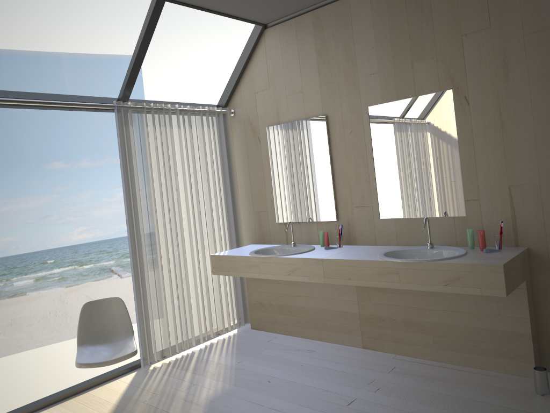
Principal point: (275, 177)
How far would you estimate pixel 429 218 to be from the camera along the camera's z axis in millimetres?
3381

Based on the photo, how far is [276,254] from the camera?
4077 mm

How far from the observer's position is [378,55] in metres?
3.56

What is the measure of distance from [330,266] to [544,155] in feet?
5.00

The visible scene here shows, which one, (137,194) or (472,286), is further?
(137,194)

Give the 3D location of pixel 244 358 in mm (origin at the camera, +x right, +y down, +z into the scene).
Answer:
(-238, 1413, 3726)

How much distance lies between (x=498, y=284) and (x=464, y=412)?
2.34 ft

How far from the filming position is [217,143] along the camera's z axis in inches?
175

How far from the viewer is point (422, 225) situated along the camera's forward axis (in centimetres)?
342

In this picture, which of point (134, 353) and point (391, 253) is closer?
point (134, 353)

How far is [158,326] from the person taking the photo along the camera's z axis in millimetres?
3793

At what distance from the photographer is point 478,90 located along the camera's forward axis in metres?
3.11

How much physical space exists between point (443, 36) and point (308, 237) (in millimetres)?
1917

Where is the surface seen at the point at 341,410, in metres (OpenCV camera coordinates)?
(0.38, 1.34, 2.74)

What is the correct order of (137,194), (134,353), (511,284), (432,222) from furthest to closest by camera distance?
1. (137,194)
2. (432,222)
3. (134,353)
4. (511,284)

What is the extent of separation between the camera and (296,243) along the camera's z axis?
4202mm

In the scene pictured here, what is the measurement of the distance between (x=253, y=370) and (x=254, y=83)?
8.08 ft

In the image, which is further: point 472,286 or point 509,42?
point 509,42

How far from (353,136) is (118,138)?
1.82 meters

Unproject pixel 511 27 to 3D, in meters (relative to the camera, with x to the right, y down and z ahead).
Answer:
(1.47, -0.94, 2.96)

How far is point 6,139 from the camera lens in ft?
40.4

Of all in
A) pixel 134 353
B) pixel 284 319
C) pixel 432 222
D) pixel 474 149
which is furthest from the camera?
pixel 284 319

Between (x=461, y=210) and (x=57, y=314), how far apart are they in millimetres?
12350
